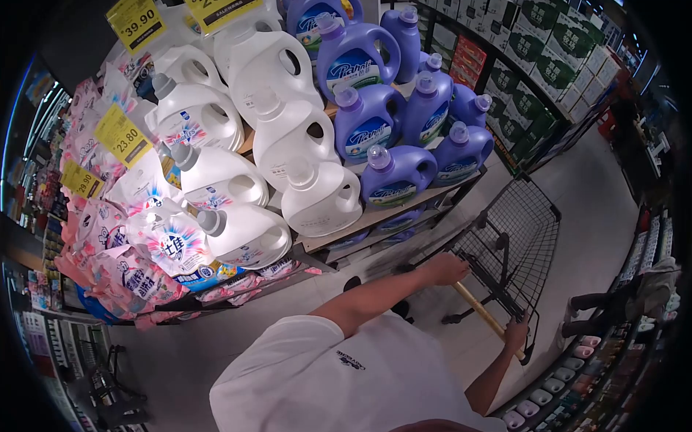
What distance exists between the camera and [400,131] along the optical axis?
2.194 ft

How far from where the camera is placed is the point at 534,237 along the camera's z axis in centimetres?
100.5

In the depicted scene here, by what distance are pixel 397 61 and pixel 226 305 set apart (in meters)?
1.721

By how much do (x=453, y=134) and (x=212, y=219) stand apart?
2.109ft

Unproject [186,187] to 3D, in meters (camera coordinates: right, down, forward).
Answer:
(-0.408, -0.071, 0.472)

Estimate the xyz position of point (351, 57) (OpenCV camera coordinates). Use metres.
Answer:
(0.012, -0.386, 0.453)

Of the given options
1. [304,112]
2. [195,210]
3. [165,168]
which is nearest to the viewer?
[304,112]

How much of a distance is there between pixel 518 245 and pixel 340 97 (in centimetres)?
127.4

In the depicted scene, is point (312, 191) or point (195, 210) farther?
point (195, 210)

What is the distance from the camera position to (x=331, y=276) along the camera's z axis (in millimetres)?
1532

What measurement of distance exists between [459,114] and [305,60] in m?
0.540

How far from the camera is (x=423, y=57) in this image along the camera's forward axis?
0.653 m

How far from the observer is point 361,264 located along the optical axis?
1564 millimetres

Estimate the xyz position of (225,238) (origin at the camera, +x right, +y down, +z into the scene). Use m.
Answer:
(-0.289, 0.054, 0.485)

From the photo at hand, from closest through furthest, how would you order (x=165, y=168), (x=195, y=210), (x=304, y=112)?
1. (x=304, y=112)
2. (x=165, y=168)
3. (x=195, y=210)

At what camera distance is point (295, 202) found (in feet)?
1.655

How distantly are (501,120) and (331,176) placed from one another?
1.916m

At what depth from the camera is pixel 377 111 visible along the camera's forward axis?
0.521 meters

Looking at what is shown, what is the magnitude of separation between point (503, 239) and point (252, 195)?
162.0 centimetres

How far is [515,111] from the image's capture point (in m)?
1.298

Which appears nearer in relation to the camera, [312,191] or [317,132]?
[312,191]

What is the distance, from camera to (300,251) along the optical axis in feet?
2.461

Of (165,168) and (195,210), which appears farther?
(195,210)
